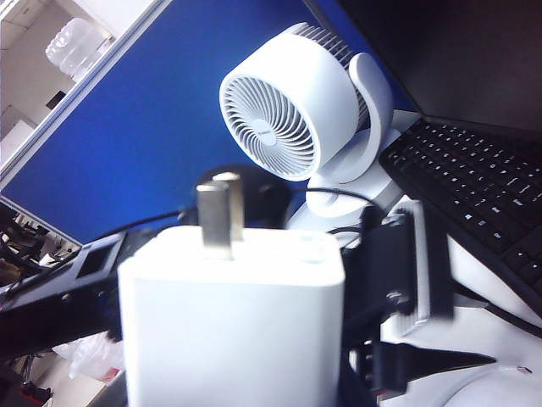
Input: Do you see a fan anywhere? Write 1 for yes and 0 for no.
Output: 1
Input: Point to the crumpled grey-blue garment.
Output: no crumpled grey-blue garment visible
